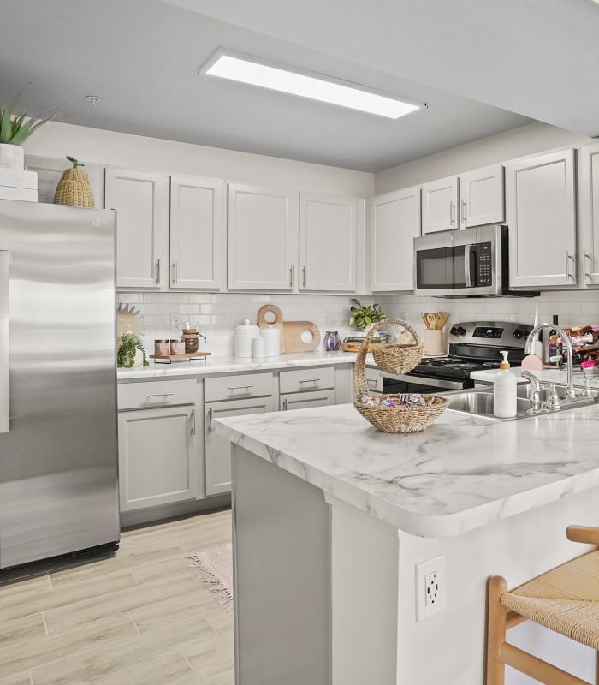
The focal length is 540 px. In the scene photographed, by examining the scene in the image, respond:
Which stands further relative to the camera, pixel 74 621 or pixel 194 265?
pixel 194 265

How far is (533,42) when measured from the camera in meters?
1.99

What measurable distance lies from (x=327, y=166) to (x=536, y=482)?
3891 millimetres

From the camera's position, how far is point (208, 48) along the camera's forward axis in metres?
2.54

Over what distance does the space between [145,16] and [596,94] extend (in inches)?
78.9

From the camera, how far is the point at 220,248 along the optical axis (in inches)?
148

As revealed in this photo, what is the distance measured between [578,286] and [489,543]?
2.27 meters

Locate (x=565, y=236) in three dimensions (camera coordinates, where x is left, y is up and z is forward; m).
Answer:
(-1.51, 0.60, 3.07)

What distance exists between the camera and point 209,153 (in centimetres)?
401

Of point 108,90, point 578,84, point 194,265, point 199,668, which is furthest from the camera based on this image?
point 194,265

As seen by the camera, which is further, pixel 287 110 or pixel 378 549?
pixel 287 110

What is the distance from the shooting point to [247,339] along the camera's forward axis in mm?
4027

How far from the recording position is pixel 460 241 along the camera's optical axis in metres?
3.61

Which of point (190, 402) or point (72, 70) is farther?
point (190, 402)

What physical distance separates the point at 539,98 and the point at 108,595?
3.00 metres

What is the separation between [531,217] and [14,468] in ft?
10.3

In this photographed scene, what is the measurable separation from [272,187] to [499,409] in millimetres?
2703

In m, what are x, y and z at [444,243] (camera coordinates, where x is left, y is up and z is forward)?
(-1.00, 0.68, 3.73)

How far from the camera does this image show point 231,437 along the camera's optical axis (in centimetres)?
159

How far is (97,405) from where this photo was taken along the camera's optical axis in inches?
110

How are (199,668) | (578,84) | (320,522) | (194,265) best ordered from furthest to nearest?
1. (194,265)
2. (578,84)
3. (199,668)
4. (320,522)

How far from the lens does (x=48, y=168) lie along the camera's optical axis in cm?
319

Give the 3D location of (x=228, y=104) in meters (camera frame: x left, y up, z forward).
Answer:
(0.42, 1.40, 3.19)
